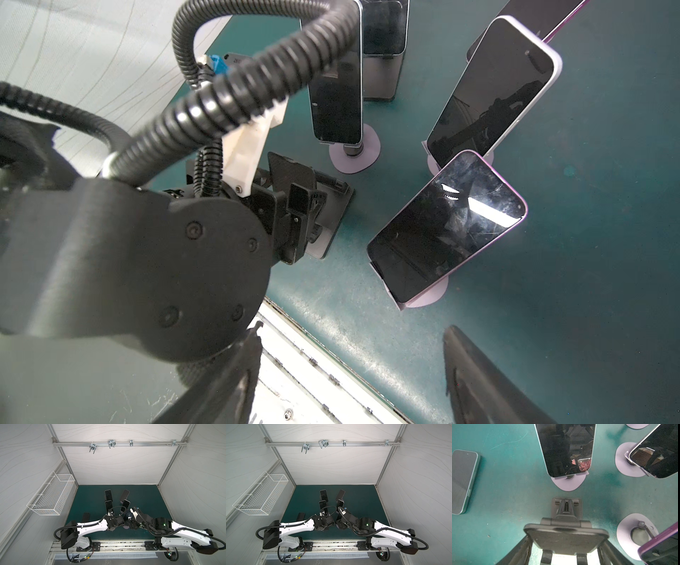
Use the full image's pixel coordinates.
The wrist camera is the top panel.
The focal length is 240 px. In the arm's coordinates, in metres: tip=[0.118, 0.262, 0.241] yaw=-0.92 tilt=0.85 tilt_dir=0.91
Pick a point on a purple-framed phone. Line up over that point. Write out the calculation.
Purple-framed phone: at (445, 227)
Where the gripper would land: (400, 310)
Gap right in the image ~ 0.054 m
Gap up in the image ~ 0.069 m
Image right, in the arm's axes = (cos(yaw), sin(yaw)) = (cos(-0.92), sin(-0.92)) = (0.606, -0.796)
Image up, in the arm's axes = (-sin(yaw), cos(yaw)) = (0.796, 0.606)
Move = gap right * image right + gap up * image up = 0.054 * (0.606, -0.796) + 0.069 * (0.796, 0.606) = (0.088, -0.001) m
New position = tip + move = (0.118, 0.262) + (0.088, -0.001) = (0.206, 0.261) m
Length of the move = sqrt(0.088**2 + (-0.001)**2) = 0.088 m
Lined up to begin with (within 0.02 m)? 0.088 >= 0.02, so no
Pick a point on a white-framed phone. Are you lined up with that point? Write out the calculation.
White-framed phone: at (493, 92)
Where the gripper would land: (400, 310)
Gap right in the image ~ 0.107 m
Gap up in the image ~ 0.176 m
Image right, in the arm's axes = (cos(yaw), sin(yaw)) = (cos(-0.92), sin(-0.92)) = (0.606, -0.796)
Image up, in the arm's axes = (-sin(yaw), cos(yaw)) = (0.796, 0.606)
Move = gap right * image right + gap up * image up = 0.107 * (0.606, -0.796) + 0.176 * (0.796, 0.606) = (0.205, 0.021) m
New position = tip + move = (0.118, 0.262) + (0.205, 0.021) = (0.323, 0.283) m
Length of the move = sqrt(0.205**2 + 0.021**2) = 0.206 m
Lined up (within 0.02 m)? 0.206 >= 0.02, so no
